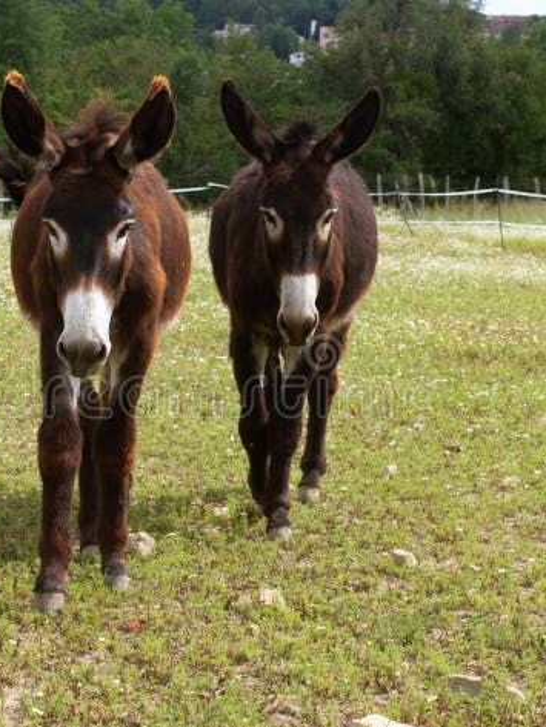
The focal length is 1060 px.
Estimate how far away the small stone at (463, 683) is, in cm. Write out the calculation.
Endpoints: (447, 682), (483, 687)
Physical size ≈ 14.3 cm
Size in pixels = √((483 - 447)² + (687 - 682)²) = 36 px
Depth = focal length × physical size / size in pixels = 1060 × 14.3 / 36 = 421.1 cm
